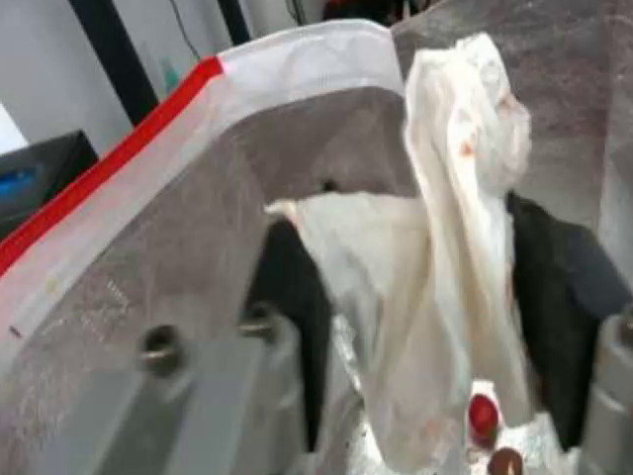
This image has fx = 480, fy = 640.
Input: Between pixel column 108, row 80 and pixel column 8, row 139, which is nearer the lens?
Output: pixel column 8, row 139
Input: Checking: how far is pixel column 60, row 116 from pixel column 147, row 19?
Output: approximately 0.293 m
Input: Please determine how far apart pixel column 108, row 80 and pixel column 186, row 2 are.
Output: approximately 0.350 m
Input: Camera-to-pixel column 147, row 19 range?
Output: approximately 1.026 m
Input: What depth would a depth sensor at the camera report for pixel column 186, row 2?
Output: approximately 1.187 m
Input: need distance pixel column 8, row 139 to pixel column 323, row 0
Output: approximately 2.114 m
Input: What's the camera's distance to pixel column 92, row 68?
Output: approximately 0.884 m
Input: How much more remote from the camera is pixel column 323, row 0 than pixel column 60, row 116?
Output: approximately 1.806 m
